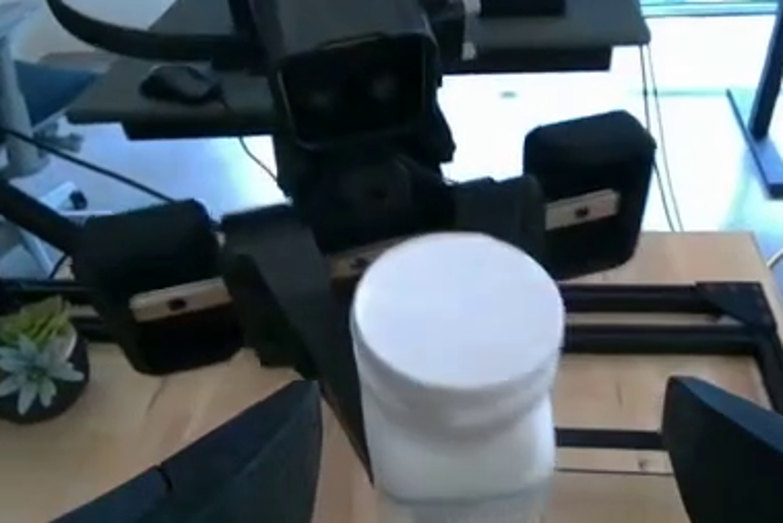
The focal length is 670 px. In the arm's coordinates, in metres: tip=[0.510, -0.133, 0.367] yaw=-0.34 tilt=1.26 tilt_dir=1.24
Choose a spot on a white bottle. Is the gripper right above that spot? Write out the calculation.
White bottle: pixel (441, 495)
Where the gripper would land: (504, 404)
Error right in the image: about -0.011 m
Error up in the image: about 0.001 m
Image right, in the arm's axes = (cos(yaw), sin(yaw)) = (cos(-0.34), sin(-0.34)) = (0.943, -0.333)
Image up, in the arm's axes = (-sin(yaw), cos(yaw)) = (0.333, 0.943)
Move = error right * image right + error up * image up = -0.011 * (0.943, -0.333) + 0.001 * (0.333, 0.943) = (-0.010, 0.005) m
Target = tip + move = (0.510, -0.133) + (-0.010, 0.005) = (0.500, -0.128) m
Length of the move = sqrt((-0.010)^2 + 0.005^2) = 0.011 m
Lined up (within 0.02 m)? 0.011 < 0.02, so yes
